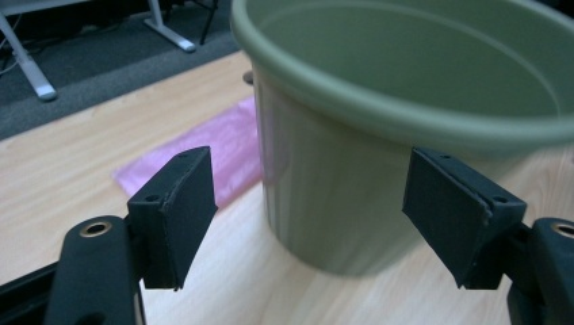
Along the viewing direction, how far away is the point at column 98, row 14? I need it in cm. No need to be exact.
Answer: 178cm
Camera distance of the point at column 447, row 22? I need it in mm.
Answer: 248mm
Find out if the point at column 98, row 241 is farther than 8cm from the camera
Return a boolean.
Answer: false
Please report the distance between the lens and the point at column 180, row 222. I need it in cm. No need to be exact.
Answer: 8cm
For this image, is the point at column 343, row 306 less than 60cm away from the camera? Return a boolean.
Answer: true
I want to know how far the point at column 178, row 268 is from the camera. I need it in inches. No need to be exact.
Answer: 3in
